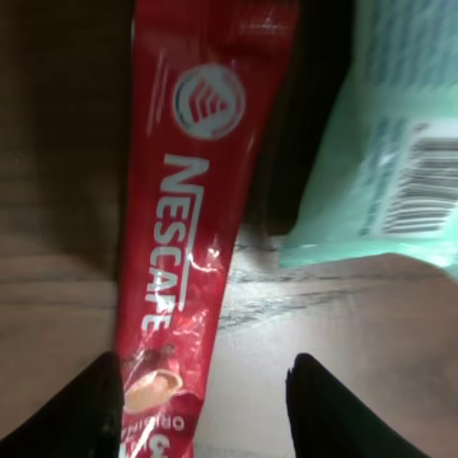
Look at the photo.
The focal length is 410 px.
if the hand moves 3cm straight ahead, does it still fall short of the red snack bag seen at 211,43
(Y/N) N
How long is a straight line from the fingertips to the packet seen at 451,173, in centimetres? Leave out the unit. 7
